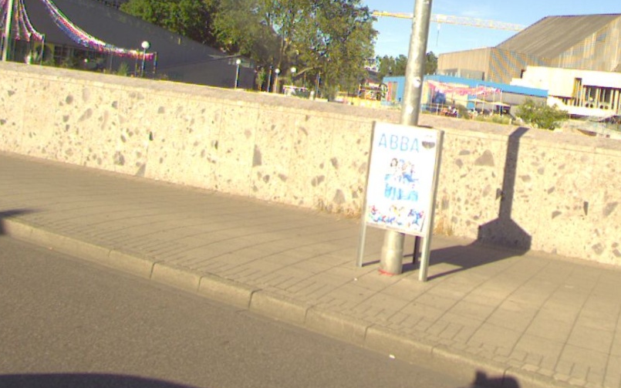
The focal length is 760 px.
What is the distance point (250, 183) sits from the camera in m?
11.0

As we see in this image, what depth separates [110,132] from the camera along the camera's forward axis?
470 inches

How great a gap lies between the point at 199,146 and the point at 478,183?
412 centimetres

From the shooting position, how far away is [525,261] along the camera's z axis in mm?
8538

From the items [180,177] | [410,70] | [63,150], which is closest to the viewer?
[410,70]

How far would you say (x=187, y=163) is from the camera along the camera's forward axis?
37.3 ft

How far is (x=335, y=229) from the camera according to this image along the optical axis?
354 inches

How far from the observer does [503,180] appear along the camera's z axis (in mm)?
9412

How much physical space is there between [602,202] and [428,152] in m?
3.56

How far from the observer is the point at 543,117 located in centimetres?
4851

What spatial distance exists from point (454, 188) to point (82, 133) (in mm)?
5842

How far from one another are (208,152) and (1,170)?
262 cm

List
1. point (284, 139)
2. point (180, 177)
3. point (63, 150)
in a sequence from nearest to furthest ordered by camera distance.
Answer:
point (284, 139) → point (180, 177) → point (63, 150)

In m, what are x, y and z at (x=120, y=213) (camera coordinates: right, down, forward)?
(-1.91, 0.17, 8.26)

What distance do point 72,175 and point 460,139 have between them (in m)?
5.35

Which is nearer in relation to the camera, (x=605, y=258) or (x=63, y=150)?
(x=605, y=258)

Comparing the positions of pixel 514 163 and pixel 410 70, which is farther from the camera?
pixel 514 163

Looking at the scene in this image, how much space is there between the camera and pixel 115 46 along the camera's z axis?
68307 millimetres

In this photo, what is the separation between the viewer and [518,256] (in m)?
9.02

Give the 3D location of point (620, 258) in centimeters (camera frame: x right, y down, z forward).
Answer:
(373, 77, 884)

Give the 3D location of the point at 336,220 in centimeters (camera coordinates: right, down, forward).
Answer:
(37, 32, 1012)

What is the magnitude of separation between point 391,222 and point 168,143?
5.67 m
